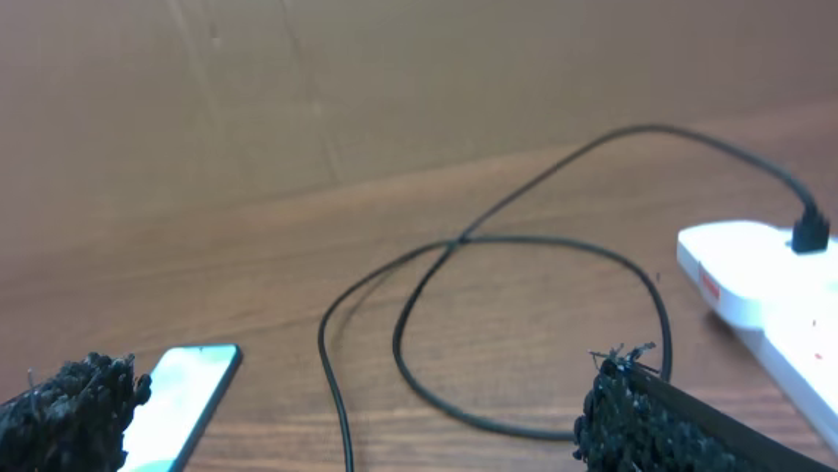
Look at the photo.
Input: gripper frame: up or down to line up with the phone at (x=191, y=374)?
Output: Down.
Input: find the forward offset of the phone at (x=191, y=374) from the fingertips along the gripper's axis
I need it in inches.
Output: 8.5 in.
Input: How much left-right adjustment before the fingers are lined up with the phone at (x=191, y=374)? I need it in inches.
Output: Left: 5.5 in.
